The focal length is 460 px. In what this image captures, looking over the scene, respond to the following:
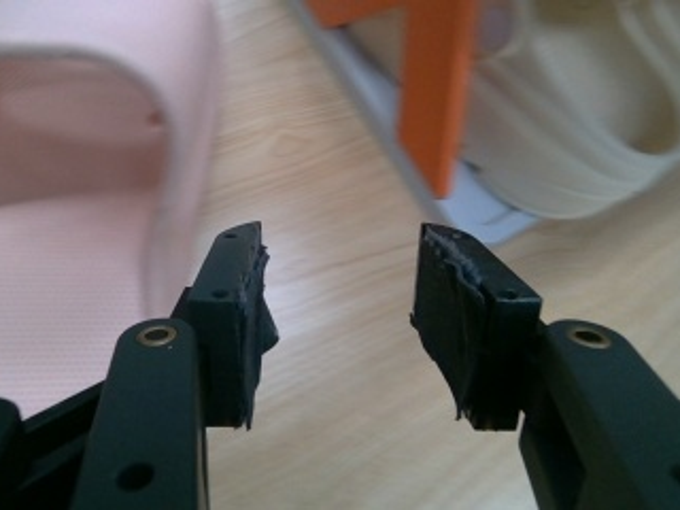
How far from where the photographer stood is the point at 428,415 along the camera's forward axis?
0.633 feet

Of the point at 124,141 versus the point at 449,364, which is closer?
the point at 449,364

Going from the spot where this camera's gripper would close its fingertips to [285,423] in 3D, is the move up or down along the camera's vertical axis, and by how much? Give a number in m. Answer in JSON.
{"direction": "down", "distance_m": 0.057}

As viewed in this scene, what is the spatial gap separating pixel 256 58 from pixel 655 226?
25.1cm

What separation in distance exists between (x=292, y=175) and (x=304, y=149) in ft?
0.055

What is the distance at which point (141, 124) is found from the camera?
0.189 meters

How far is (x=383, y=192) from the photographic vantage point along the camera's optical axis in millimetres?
228

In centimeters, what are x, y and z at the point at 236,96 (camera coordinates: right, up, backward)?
(-5.0, 7.7, -21.8)

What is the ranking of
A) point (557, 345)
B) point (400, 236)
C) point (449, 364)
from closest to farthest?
point (557, 345), point (449, 364), point (400, 236)

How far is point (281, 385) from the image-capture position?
0.574 feet

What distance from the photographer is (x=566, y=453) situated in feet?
0.235

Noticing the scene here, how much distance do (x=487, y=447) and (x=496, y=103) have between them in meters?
0.148

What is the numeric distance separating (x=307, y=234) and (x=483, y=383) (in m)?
0.132

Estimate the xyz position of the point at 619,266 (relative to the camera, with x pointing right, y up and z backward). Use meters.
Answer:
(0.152, -0.006, -0.267)

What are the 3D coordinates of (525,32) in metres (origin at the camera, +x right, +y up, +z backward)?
(0.075, 0.090, -0.194)

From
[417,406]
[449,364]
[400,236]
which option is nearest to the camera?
[449,364]

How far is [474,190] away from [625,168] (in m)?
0.062

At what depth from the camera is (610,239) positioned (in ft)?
0.896

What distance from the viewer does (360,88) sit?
0.234m

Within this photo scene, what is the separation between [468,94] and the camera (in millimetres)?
215

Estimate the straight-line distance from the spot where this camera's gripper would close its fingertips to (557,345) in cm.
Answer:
5.3

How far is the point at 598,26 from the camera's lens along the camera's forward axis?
0.194 metres

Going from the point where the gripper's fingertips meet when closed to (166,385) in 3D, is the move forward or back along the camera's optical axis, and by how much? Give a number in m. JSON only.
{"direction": "back", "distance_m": 0.053}

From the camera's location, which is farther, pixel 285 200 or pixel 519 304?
pixel 285 200

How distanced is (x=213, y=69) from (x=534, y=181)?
0.153 meters

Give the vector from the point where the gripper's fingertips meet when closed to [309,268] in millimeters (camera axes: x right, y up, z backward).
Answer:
(-13, 1, -85)
